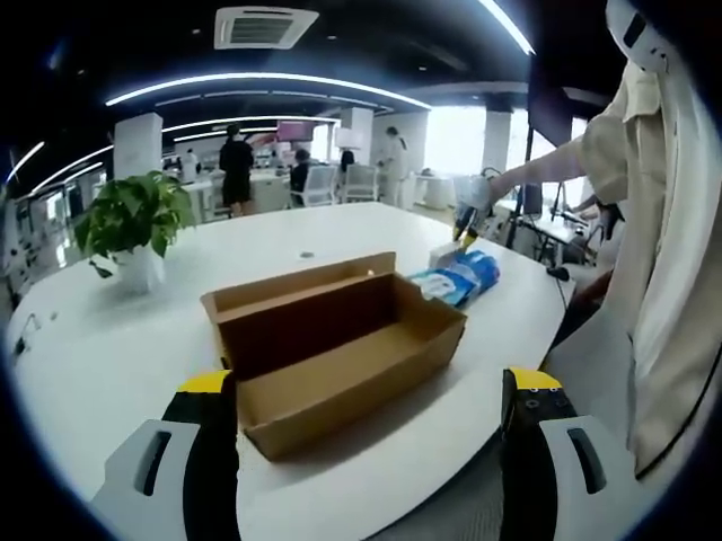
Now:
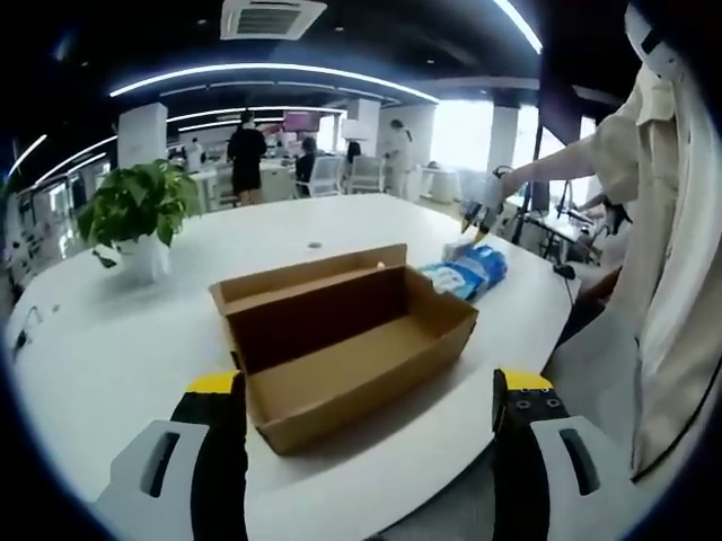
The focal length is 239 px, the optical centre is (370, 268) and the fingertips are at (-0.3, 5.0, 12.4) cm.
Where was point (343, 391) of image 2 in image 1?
[327, 396]
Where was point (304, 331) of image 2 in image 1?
[293, 339]
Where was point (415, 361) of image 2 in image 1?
[403, 366]
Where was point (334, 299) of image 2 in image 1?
[324, 307]
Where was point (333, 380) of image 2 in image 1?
[321, 386]
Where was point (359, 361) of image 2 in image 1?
[348, 367]
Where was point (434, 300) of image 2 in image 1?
[423, 306]
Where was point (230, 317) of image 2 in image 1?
[221, 325]
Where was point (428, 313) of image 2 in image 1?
[417, 320]
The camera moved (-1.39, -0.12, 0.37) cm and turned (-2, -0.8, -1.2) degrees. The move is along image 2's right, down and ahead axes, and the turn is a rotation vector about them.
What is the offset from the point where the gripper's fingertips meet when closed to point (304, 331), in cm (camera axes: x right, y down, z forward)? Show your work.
In image 1: (293, 339)
Lens distortion: small
Without the rotation = (293, 339) rotated by (2, 0.8, 1.2) degrees = (296, 328)
Parallax in x = 296 − 304 = -8 px, too small to triangulate
Depth ≈ 31.8 cm
Right of the camera ≈ -9.3 cm
Down from the camera ≈ 8.9 cm
Offset = (right, down, depth) − fingertips = (-9.3, 8.9, 31.8) − (-0.3, 5.0, 12.4) = (-9.0, 3.9, 19.4) cm
Between the fingers? no
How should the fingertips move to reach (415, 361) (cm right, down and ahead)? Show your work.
In image 1: (403, 366)
Lens distortion: too large to triangulate
Depth ≈ 23.0 cm
Right of the camera ≈ 4.7 cm
Down from the camera ≈ 9.5 cm
Offset = (right, down, depth) − fingertips = (4.7, 9.5, 23.0) − (-0.3, 5.0, 12.4) = (5.0, 4.5, 10.6) cm
Between the fingers? no
